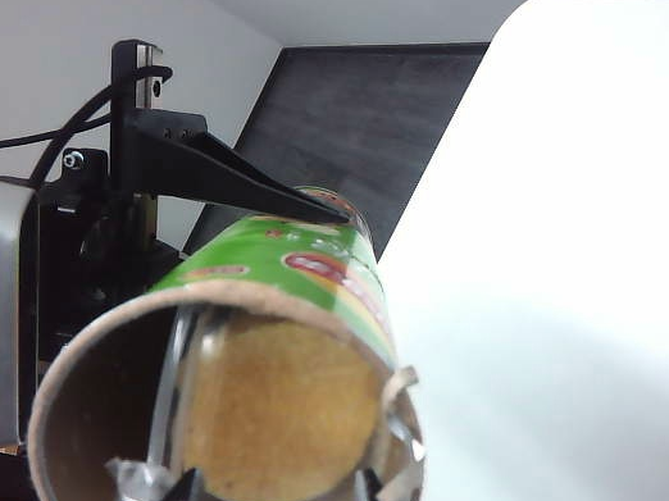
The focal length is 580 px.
| the chips at (282, 419) forward separation from the jaw tips along the gripper's pointing direction | 29 millimeters |
